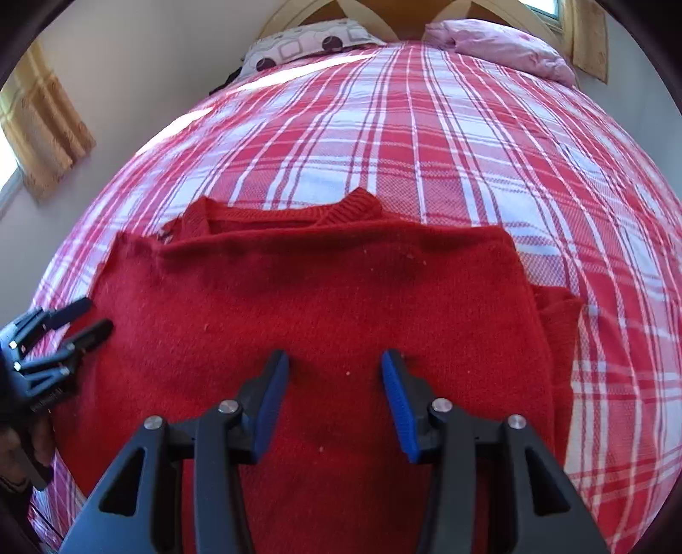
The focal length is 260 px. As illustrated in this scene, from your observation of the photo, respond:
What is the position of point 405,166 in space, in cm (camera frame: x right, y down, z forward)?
(6.0, -10.4, 19.6)

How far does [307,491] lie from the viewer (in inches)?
3.24

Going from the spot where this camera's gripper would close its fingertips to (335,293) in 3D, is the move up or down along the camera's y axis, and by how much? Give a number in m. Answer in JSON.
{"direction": "up", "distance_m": 0.035}

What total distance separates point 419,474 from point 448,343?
2.29 inches

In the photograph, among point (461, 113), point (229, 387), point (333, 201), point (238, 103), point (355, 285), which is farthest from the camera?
point (238, 103)

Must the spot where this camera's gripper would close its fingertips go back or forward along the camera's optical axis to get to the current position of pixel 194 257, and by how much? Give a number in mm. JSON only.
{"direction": "forward", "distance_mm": 26}

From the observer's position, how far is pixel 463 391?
92 mm

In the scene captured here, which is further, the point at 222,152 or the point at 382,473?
the point at 222,152

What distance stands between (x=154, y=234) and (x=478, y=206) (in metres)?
0.283

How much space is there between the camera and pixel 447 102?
27.4 centimetres

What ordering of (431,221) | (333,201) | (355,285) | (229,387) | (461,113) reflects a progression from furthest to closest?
(461,113)
(333,201)
(431,221)
(355,285)
(229,387)

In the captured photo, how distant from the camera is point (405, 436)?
0.071m

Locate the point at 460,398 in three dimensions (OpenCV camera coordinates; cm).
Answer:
(5.2, 4.4, 9.1)

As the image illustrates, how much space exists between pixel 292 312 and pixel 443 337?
0.075 metres

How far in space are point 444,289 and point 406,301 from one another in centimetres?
2.1

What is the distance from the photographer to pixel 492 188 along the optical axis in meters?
0.167

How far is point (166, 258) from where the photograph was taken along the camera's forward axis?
0.159 metres

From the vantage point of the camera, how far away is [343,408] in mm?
101

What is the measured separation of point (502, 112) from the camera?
24.9 centimetres

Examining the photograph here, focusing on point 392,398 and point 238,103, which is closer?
point 392,398

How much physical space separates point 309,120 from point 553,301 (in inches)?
12.70

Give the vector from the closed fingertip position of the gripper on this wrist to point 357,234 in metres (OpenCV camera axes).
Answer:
(0.012, -0.067, 0.009)

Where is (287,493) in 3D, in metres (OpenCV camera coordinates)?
(-0.019, 0.083, 0.082)

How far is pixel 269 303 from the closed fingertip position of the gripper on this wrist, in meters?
0.047

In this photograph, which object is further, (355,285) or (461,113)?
(461,113)

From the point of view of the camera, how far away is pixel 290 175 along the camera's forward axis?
0.209 meters

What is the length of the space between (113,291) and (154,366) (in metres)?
0.114
